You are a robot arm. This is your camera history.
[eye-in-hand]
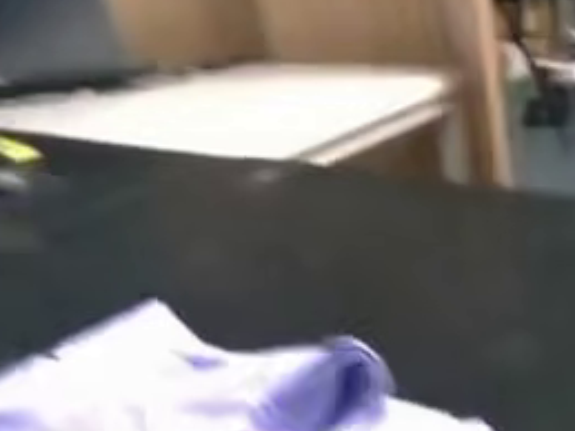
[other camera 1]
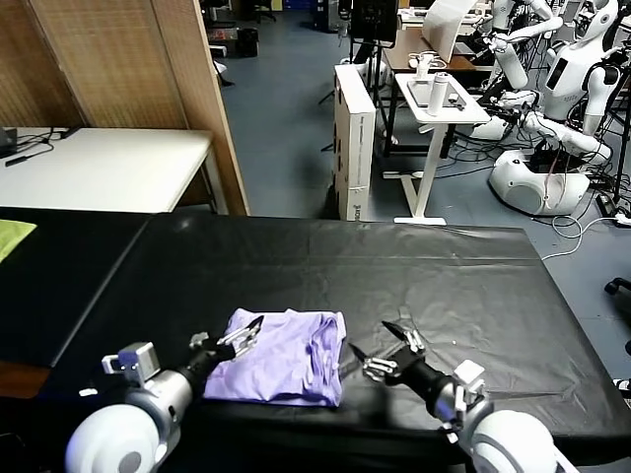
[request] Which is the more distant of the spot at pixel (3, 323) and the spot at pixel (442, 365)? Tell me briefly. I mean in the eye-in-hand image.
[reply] The spot at pixel (3, 323) is deeper.
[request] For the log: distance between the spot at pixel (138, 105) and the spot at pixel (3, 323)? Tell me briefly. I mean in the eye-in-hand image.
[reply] Just about 94.4 centimeters.
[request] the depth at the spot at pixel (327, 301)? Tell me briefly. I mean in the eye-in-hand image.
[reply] Depth: 56.5 centimeters.
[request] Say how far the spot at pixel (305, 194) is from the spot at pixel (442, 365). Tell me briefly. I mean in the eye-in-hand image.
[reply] Somewhere around 38.8 centimeters.
